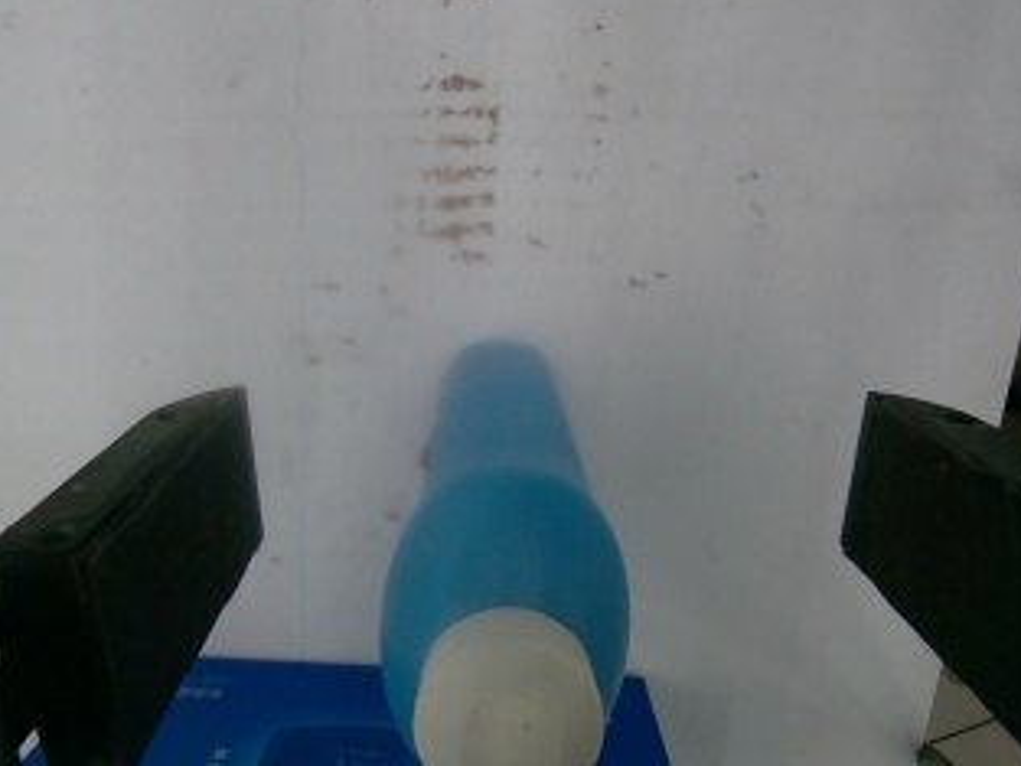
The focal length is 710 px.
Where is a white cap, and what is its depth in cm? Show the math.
Pixel: (510, 708)
Edges: (422, 686), (595, 686)
Size in the image = 595 - 422 = 173 px
True size: about 2.9 cm
Depth = focal length * true size / size in the image = 710 * 2.9 / 173 = 11.9 cm
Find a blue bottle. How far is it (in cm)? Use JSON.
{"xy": [507, 594], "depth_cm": 13.1}
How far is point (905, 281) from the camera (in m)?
0.290
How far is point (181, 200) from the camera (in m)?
0.284
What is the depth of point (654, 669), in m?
0.329
